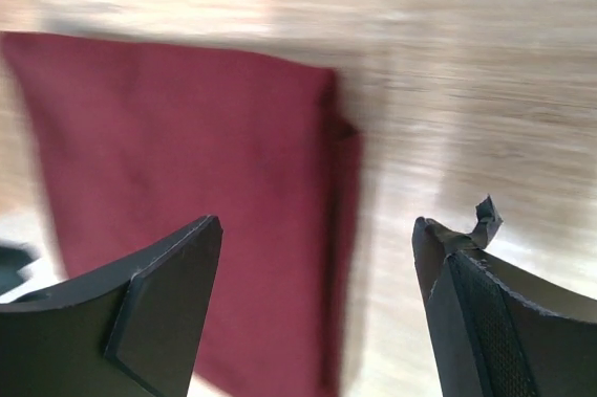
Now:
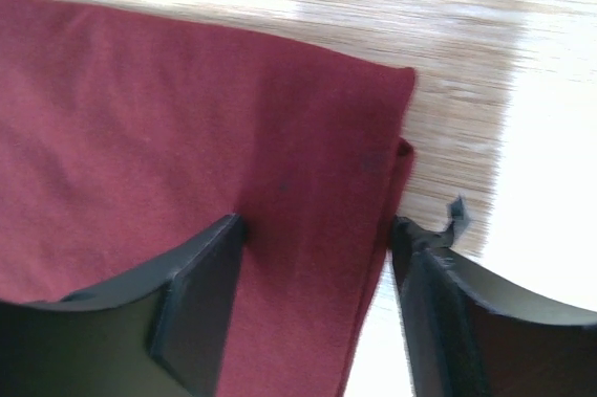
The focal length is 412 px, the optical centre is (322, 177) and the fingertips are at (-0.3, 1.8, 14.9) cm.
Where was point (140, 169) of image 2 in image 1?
[175, 158]
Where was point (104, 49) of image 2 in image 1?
[156, 74]
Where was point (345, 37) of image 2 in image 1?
[304, 46]
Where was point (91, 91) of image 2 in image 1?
[150, 105]
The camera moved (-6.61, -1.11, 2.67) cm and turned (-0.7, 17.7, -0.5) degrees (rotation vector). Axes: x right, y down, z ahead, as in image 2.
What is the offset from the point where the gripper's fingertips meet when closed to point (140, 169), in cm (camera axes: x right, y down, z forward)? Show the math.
Match in image 1: (175, 158)
Lens distortion: small
Corrected for the turn = (175, 158) rotated by (0.7, -17.7, 0.5) degrees = (8, 147)
Disparity in x = 8 − 140 = -132 px
Pixels from centre = 8 − 322 = -314 px
Depth = (focal length × move right − pixels from centre × move ahead) ÷ disparity = (412 × (-6.61) − (-314) × 2.67) ÷ (-132) = (-2723.32 − (-838.38)) ÷ (-132) = -1884.94 ÷ (-132) = 14.3 cm
Right of the camera = (x − centre x) × depth ÷ focal length = (140 − 322) × 14.3 ÷ 412 = -6.3 cm
Down from the camera = (y − centre y) × depth ÷ focal length = (169 − 177) × 14.3 ÷ 412 = -0.3 cm
Offset = (right, down, depth) − fingertips = (-6.3, -0.3, 14.3) − (-0.3, 1.8, 14.9) = (-6.0, -2.1, -0.6) cm
Between the fingers? no
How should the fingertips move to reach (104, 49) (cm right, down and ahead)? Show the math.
Match in image 1: (156, 74)
Lens distortion: small
Corrected for the turn = (156, 74) rotated by (0.7, -17.7, 0.5) degrees = (-19, 45)
Disparity in x = -19 − 104 = -123 px
Pixels from centre = -19 − 322 = -341 px
Depth = (focal length × move right − pixels from centre × move ahead) ÷ disparity = (412 × (-6.61) − (-341) × 2.67) ÷ (-123) = (-2723.32 − (-910.47)) ÷ (-123) = -1812.85 ÷ (-123) = 14.7 cm
Right of the camera = (x − centre x) × depth ÷ focal length = (104 − 322) × 14.7 ÷ 412 = -7.8 cm
Down from the camera = (y − centre y) × depth ÷ focal length = (49 − 177) × 14.7 ÷ 412 = -4.6 cm
Offset = (right, down, depth) − fingertips = (-7.8, -4.6, 14.7) − (-0.3, 1.8, 14.9) = (-7.5, -6.4, -0.2) cm
Between the fingers? no
